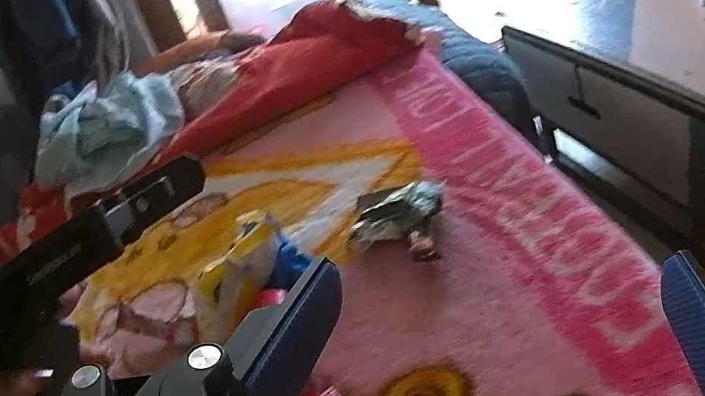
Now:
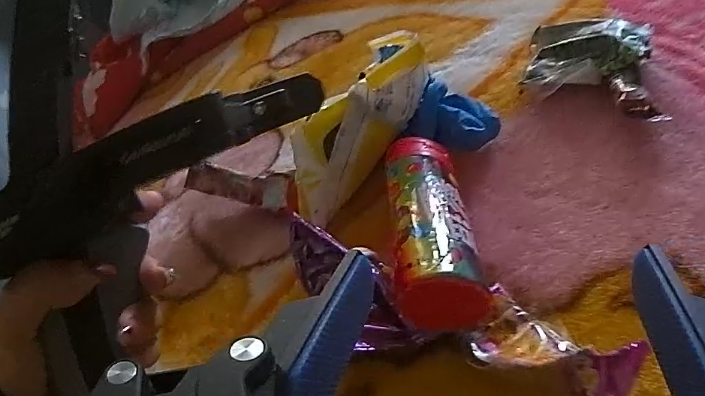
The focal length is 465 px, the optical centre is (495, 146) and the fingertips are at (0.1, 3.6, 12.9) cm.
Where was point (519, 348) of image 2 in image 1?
out of view
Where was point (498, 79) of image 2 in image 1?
[337, 237]
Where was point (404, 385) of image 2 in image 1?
out of view
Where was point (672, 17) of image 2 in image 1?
[471, 169]
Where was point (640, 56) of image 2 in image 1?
[427, 214]
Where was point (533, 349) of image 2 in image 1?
out of view
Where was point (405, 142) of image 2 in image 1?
[268, 292]
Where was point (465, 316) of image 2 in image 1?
out of view
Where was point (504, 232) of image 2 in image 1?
[336, 352]
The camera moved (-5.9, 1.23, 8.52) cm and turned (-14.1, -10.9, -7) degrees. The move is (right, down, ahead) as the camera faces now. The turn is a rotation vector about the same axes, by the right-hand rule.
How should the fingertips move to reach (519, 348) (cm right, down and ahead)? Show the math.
Match in image 1: out of view, so can't triangulate
Depth ≈ 15.4 cm
Right of the camera ≈ 0.9 cm
Down from the camera ≈ 7.2 cm
From the fingertips = (right, down, depth) − fingertips = (0.9, 7.2, 15.4) − (0.1, 3.6, 12.9) = (0.8, 3.6, 2.5) cm
Between the fingers? no
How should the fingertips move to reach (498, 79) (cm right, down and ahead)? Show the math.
Match in image 1: (337, 237)
Lens distortion: too large to triangulate
Depth ≈ 27.6 cm
Right of the camera = (x − centre x) × depth ÷ focal length = (498 − 495) × 27.6 ÷ 465 = 0.2 cm
Down from the camera = (y − centre y) × depth ÷ focal length = (79 − 146) × 27.6 ÷ 465 = -4.0 cm
From the fingertips = (right, down, depth) − fingertips = (0.2, -4.0, 27.6) − (0.1, 3.6, 12.9) = (0.1, -7.6, 14.7) cm
Between the fingers? no
